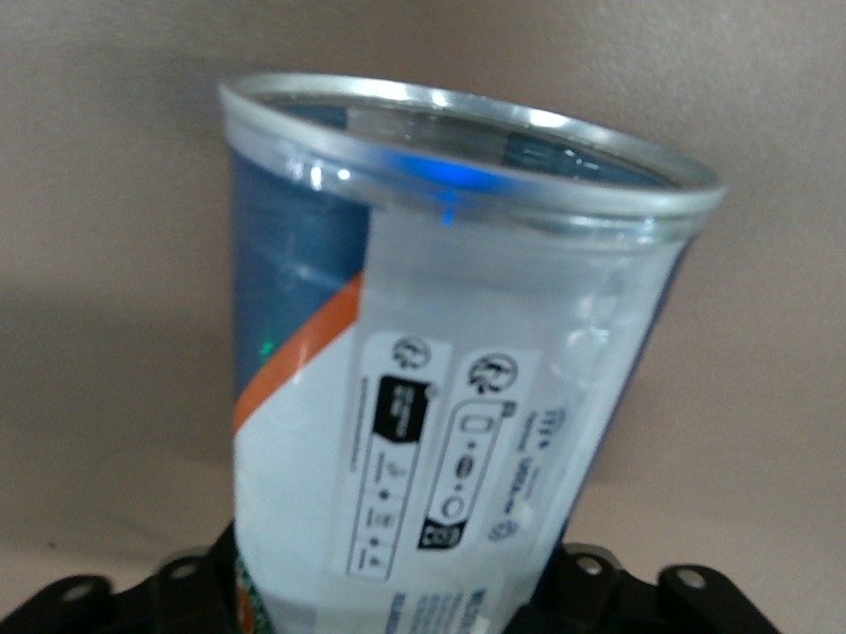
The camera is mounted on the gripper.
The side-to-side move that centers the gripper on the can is 1.5 cm right.
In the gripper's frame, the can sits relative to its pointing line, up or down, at 7.8 cm up.
